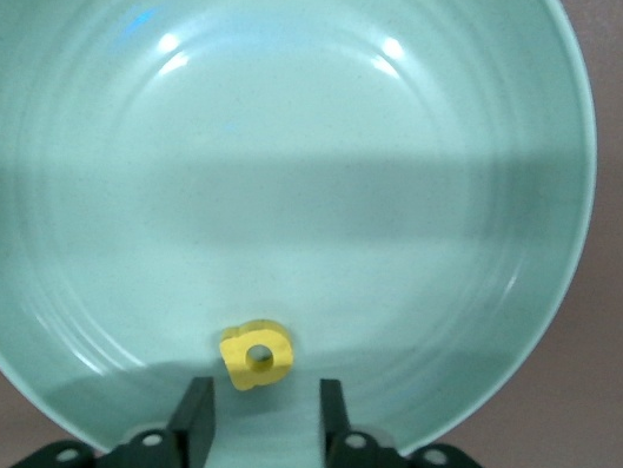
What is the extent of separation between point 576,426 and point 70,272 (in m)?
0.23

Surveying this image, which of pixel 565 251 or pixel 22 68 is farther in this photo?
pixel 565 251

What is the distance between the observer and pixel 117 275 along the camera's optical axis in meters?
0.15

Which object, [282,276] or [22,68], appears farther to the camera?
[282,276]

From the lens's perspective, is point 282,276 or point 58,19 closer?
point 58,19

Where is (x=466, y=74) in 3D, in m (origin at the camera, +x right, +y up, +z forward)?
(0.051, 0.052, 0.150)

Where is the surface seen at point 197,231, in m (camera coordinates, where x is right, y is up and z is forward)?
(-0.039, 0.001, 0.156)

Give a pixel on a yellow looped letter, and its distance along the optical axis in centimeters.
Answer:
(257,356), 17.2 centimeters

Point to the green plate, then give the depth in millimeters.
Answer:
[61,192], 143 millimeters

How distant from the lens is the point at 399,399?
17.8 cm

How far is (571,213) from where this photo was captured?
153mm

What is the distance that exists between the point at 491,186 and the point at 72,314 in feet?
0.50

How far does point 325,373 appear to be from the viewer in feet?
0.58

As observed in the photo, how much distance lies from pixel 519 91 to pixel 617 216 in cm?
7.7

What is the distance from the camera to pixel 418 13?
14.3cm

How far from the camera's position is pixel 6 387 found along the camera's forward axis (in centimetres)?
16.8

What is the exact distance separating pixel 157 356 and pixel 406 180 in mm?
111

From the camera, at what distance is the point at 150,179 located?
149mm

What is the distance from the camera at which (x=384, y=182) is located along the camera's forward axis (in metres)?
0.16
